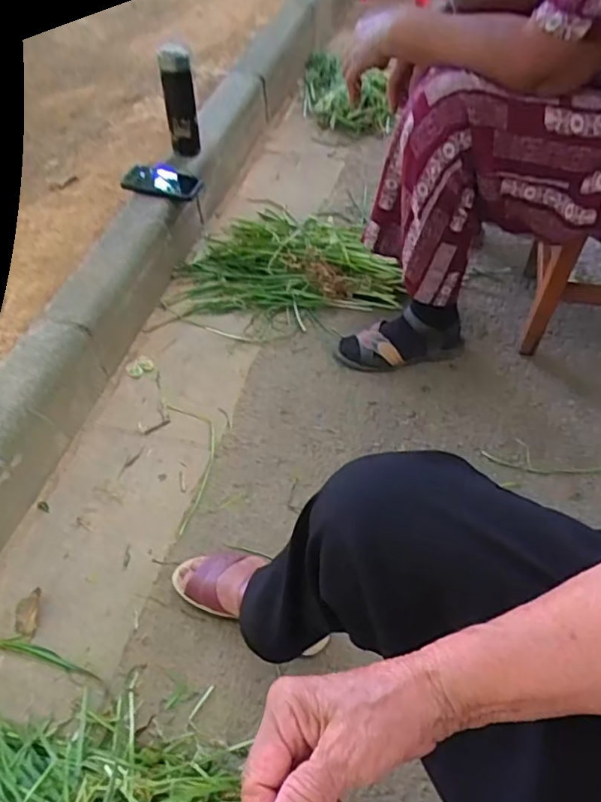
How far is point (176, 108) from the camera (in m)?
1.20
